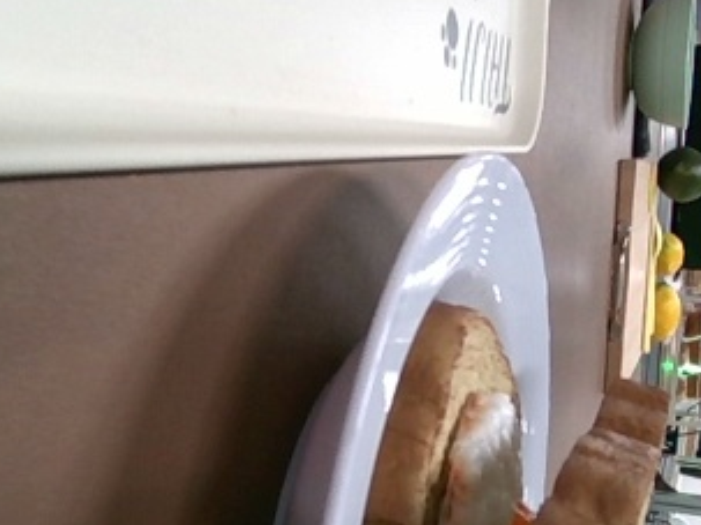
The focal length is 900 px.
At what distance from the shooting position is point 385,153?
0.241m

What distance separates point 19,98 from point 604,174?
26.72 inches

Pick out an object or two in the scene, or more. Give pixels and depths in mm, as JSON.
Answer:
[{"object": "plate", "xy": [477, 248], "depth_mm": 243}]

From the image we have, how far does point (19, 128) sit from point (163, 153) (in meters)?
0.029

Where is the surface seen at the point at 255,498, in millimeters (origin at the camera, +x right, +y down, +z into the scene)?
(-20, 50, 188)

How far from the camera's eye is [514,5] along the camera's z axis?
38.0 centimetres

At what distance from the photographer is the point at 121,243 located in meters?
0.143

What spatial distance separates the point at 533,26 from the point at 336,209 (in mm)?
208

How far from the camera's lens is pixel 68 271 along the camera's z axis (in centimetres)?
13.2

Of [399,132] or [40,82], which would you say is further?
[399,132]

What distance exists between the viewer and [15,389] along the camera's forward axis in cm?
12.2

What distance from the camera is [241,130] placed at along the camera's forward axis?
171mm

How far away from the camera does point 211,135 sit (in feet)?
0.525

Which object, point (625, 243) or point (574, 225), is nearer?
point (574, 225)

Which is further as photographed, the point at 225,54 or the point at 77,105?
the point at 225,54

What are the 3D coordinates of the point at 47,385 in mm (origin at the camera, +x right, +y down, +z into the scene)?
(-42, 17, 128)

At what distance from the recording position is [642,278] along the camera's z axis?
1012 mm

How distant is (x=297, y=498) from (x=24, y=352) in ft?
0.225
